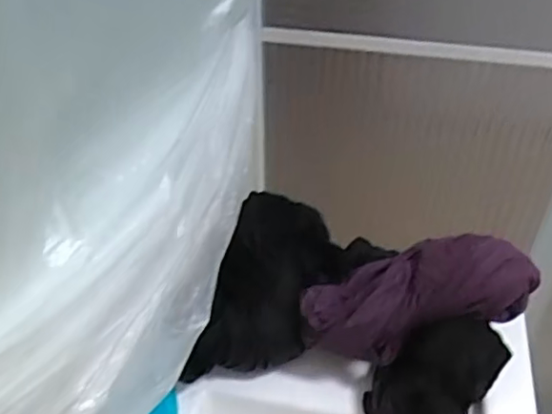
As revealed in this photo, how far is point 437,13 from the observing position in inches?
41.76

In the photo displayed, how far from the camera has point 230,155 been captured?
0.449 m

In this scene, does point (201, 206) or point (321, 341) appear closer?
point (201, 206)

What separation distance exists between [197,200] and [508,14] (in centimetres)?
96.7

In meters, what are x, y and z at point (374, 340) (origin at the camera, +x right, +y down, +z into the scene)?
(0.104, 0.141, 0.646)

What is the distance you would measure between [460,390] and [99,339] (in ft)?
1.492

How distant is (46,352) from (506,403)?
563 millimetres

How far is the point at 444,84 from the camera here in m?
1.020

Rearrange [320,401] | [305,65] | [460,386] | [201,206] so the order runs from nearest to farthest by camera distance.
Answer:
[201,206], [460,386], [320,401], [305,65]

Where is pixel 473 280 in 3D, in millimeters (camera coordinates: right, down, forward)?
(202, 76, 628)

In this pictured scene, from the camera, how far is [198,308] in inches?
16.07

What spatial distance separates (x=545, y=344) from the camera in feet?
3.944

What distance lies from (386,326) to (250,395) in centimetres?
17.8

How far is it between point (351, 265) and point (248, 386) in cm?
18.2

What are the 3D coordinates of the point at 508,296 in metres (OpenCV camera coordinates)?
(0.239, 0.092, 0.630)

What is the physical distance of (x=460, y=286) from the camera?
629 millimetres

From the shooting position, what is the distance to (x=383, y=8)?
3.258 feet

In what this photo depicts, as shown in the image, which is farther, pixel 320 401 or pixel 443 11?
pixel 443 11

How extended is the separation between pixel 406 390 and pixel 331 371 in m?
0.095

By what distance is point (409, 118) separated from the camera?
3.497 feet

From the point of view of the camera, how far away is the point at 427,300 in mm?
631

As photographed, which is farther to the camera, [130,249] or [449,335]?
[449,335]

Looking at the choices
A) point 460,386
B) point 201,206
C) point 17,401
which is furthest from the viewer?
point 460,386
